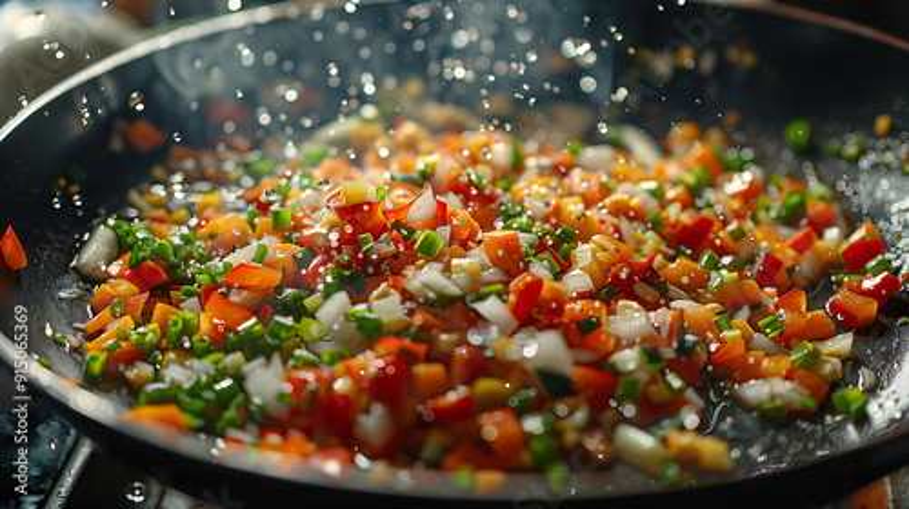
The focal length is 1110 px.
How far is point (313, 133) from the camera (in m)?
0.410
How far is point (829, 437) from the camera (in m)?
0.280
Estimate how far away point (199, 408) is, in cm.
26.9
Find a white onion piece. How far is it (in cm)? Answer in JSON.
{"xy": [639, 448], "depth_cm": 25.5}
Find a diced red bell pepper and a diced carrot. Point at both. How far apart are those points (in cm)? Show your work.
Diced red bell pepper: pixel (253, 277), depth ~ 30.3 cm
Diced carrot: pixel (157, 415), depth ~ 26.0 cm
Difference in the image plane ~ 3.5 cm
Depth difference = 30.3 - 26.0 = 4.3 cm
Straight-line distance = sqrt(difference in the image plane**2 + depth difference**2) = sqrt(3.5**2 + 4.3**2) = 5.5 cm
